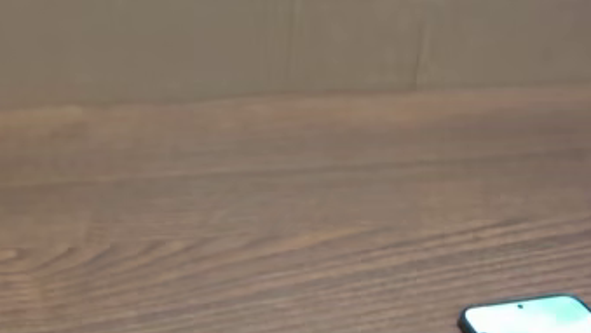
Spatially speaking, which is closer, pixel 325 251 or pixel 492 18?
pixel 325 251

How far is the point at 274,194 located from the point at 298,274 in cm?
9.8

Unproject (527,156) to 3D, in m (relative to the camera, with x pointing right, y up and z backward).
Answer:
(0.203, 0.009, -0.547)

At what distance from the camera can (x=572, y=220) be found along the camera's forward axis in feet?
1.509

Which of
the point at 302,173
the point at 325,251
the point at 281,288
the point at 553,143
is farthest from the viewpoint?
the point at 553,143

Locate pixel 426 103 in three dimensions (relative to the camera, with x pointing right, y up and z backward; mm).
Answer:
(136, 67, -642)

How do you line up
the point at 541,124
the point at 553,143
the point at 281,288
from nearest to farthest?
the point at 281,288
the point at 553,143
the point at 541,124

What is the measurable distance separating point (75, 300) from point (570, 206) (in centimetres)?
37.7

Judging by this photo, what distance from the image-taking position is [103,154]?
50.0 cm

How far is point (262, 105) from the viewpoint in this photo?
615 millimetres

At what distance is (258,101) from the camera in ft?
2.047

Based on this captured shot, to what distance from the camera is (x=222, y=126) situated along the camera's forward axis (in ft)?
1.858

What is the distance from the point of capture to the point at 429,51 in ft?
2.172

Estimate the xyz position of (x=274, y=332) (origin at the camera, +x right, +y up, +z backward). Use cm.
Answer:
(-1.3, -9.6, -33.1)

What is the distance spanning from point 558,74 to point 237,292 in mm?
523

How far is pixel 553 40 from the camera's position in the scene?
0.691 metres

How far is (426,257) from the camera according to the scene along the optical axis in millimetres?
406

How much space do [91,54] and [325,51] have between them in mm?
251

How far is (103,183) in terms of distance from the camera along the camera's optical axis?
1.504 ft

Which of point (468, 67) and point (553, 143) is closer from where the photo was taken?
point (553, 143)

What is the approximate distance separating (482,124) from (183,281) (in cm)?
37.0

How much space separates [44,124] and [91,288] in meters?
0.265

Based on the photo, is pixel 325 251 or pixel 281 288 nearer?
pixel 281 288
